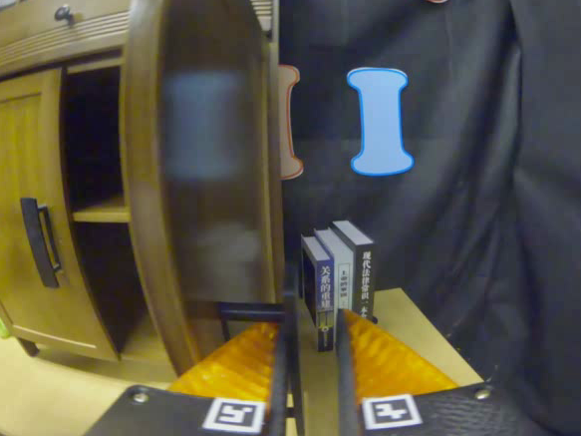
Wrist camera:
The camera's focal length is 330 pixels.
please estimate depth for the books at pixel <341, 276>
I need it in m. The camera is separated from the books at pixel <341, 276> by 0.538 metres.
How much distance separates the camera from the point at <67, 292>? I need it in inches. The distance from the camera to the point at <67, 292> is 15.8 inches.
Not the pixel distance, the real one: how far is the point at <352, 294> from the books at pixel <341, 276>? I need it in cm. The direct distance between the point at <352, 294> and the books at pixel <341, 276> works out to 5.0 centimetres.
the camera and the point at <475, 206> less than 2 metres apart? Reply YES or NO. YES
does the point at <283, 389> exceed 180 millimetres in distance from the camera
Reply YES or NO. NO
